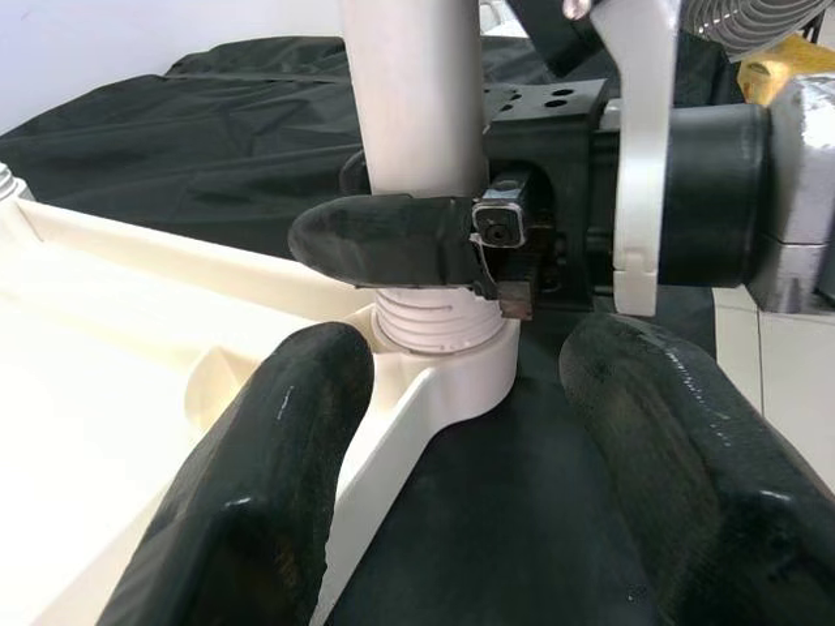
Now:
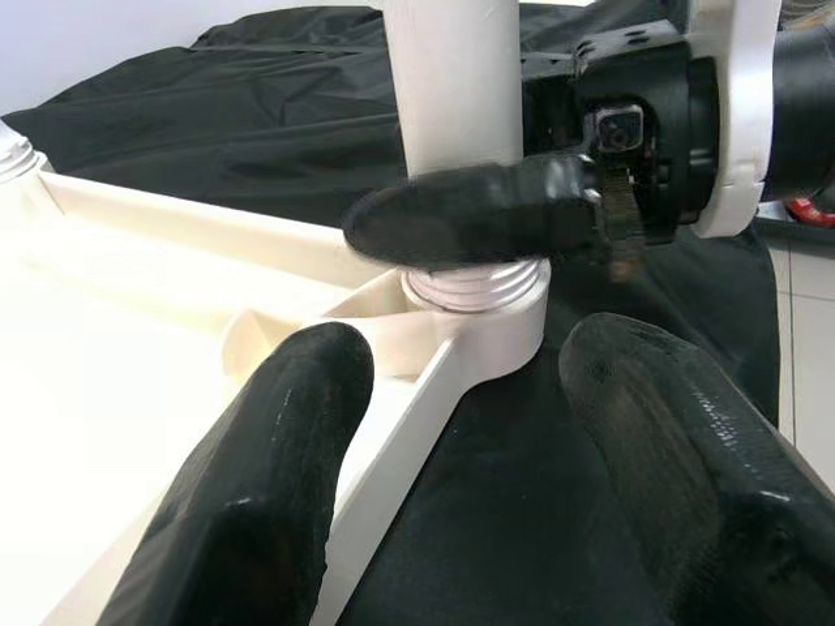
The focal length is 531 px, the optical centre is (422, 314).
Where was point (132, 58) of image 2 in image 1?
[105, 85]
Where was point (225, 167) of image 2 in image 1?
[193, 196]
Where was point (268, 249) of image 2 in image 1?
[230, 279]
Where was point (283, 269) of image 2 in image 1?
[245, 297]
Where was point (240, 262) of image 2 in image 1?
[203, 291]
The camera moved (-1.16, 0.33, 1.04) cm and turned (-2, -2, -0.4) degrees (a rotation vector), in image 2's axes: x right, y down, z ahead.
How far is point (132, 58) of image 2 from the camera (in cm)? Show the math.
Match in image 1: (105, 85)
Lens distortion: small
Without the rotation = (105, 85) rotated by (2, 2, 0.4) degrees = (127, 65)
Disparity in y = 65 - 58 = 7 px, too small to triangulate
Depth by eye ~ 56.4 cm
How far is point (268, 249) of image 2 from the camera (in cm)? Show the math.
Match in image 1: (230, 279)
Lens distortion: small
Without the rotation = (230, 279) rotated by (2, 2, 0.4) degrees = (250, 260)
Disparity in x = 250 - 268 = -18 px
Pixels from centre = 250 - 422 = -172 px
Depth = (focal length * move right - pixels from centre * move ahead) / disparity = (531 * (-1.16) - (-172) * 1.04) / (-18) = (-615.96 - (-178.88)) / (-18) = -437.08 / (-18) = 24.3 cm
